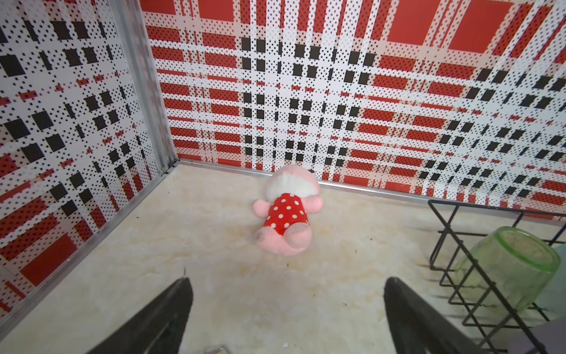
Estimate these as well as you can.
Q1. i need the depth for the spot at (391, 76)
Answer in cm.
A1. The distance between the camera and the spot at (391, 76) comes out to 41.3 centimeters.

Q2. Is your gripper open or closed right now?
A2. Open

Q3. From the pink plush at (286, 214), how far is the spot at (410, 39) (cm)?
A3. The spot at (410, 39) lies at a distance from the pink plush at (286, 214) of about 38.1 centimeters.

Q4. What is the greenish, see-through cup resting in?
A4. The black wire rack

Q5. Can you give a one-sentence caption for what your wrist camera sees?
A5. A soft toy in a red polka-dot outfit lies on a pale surface near a black wire rack, with red plaid behind perforated panels.

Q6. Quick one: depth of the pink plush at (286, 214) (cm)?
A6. As far as I can tell, the pink plush at (286, 214) is 33.7 centimeters from the camera.

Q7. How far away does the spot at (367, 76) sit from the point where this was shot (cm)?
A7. Measured from the camera, the spot at (367, 76) is 42.0 centimeters away.

